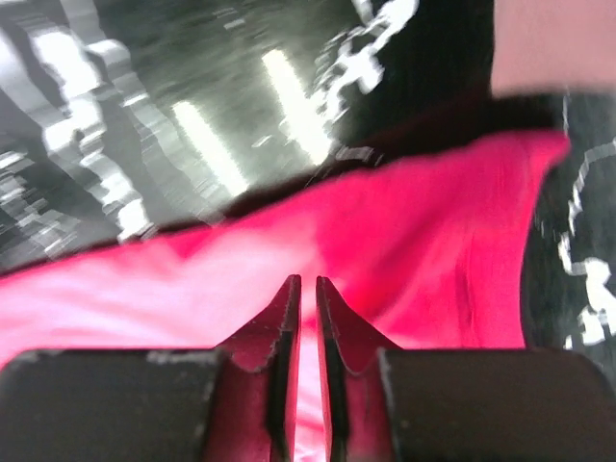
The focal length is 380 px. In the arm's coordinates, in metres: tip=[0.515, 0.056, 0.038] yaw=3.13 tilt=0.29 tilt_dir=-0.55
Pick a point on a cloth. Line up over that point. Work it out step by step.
Cloth: pixel (418, 238)
Going straight down, the gripper lands at: (318, 253)
Error right in the picture: about 0.040 m
Error up in the picture: about 0.017 m
Picture right, in the arm's axes = (cos(yaw), sin(yaw)) = (cos(3.13), sin(3.13)) = (-1.000, 0.012)
Picture up, in the arm's axes = (-sin(yaw), cos(yaw)) = (-0.012, -1.000)
Move = error right * picture right + error up * picture up = 0.040 * (-1.000, 0.012) + 0.017 * (-0.012, -1.000) = (-0.040, -0.017) m
Target = tip + move = (0.515, 0.056) + (-0.040, -0.017) = (0.475, 0.039) m
Distance to move = sqrt((-0.040)^2 + (-0.017)^2) = 0.043 m
Lined up before the move (within 0.02 m)? 0.043 >= 0.02, so no
